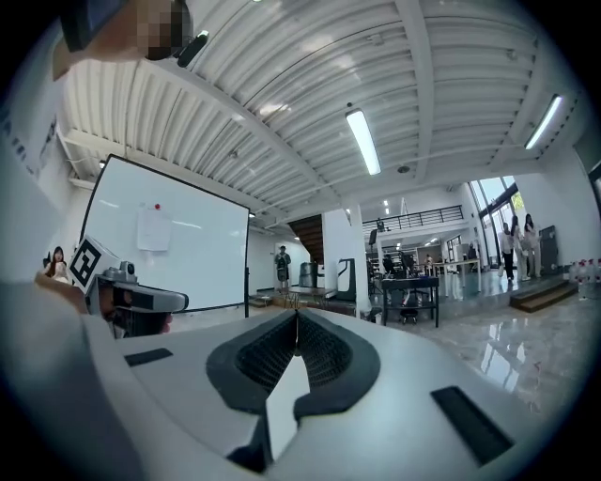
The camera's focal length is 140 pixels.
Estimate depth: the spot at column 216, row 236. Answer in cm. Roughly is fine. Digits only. 105
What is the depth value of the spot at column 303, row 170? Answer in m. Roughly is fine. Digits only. 2.29
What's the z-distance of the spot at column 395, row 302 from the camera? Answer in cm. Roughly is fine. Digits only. 246
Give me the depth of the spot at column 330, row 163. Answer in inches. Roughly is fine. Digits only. 93
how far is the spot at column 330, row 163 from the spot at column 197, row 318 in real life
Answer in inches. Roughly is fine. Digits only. 168
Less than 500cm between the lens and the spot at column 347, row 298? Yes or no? yes
